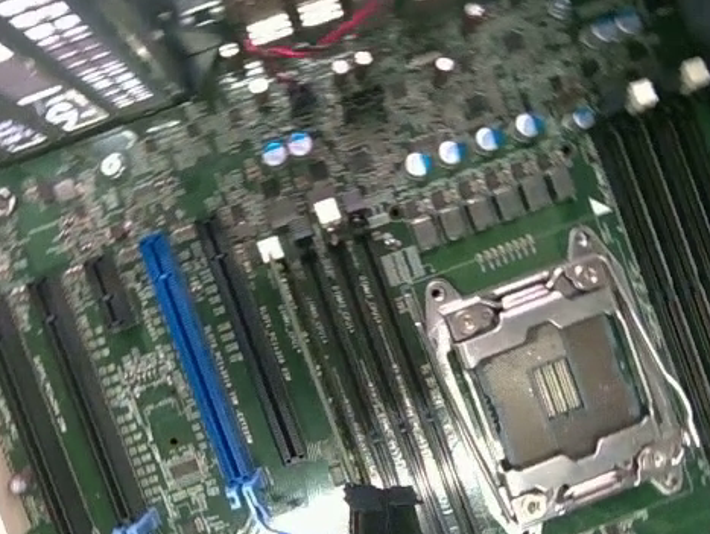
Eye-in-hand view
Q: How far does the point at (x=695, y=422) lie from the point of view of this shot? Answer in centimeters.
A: 21.5 centimeters from the camera.
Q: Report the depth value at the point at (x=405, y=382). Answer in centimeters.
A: Maybe 21.3 centimeters.
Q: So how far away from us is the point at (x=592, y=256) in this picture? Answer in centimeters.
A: I'd say 21.3 centimeters.
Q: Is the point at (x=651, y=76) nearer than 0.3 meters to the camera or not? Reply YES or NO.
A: YES
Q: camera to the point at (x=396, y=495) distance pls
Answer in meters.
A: Estimated at 0.132 meters.
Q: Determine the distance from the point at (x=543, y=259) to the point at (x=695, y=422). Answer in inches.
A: Roughly 3.2 inches.
